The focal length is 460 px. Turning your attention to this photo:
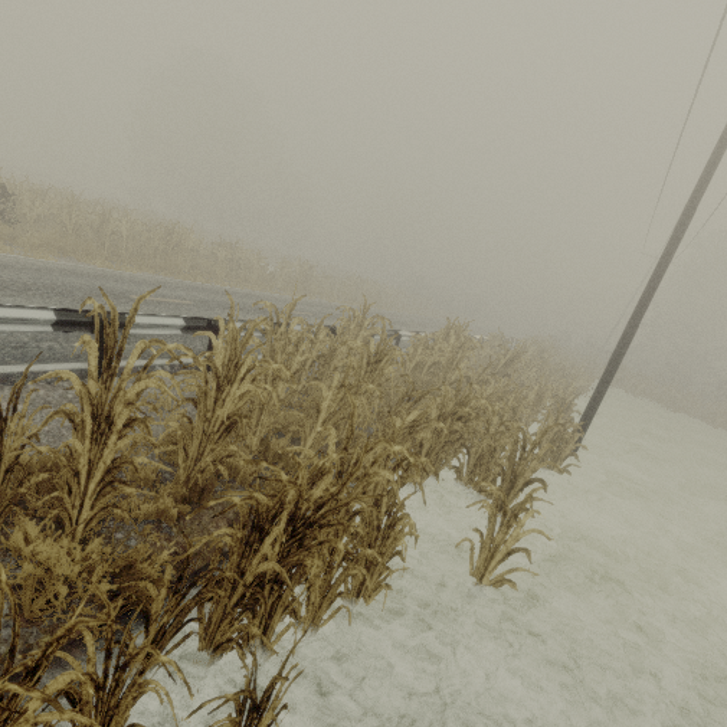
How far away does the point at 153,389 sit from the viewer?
679cm

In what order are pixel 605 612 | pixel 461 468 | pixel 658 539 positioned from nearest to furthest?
1. pixel 605 612
2. pixel 461 468
3. pixel 658 539

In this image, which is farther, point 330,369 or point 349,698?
point 330,369

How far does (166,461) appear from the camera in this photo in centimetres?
504

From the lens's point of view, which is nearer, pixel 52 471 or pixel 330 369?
pixel 52 471

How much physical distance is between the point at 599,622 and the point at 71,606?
18.9ft

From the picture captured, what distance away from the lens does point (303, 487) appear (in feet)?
10.2

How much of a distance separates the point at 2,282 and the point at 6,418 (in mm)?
7275

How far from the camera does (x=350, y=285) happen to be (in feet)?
103

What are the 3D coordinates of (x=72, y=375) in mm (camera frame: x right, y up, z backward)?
(-1992, -88, -3203)

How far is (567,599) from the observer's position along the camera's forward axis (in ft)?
19.0

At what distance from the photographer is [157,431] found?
5.64 m

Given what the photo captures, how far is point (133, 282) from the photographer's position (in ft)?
41.9

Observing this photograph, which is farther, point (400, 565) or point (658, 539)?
point (658, 539)

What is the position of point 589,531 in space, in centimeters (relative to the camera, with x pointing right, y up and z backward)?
(412, -308, -815)

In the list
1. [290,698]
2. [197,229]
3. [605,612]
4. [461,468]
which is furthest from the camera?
[197,229]

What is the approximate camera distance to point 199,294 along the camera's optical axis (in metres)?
14.2

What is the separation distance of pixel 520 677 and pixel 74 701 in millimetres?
3835
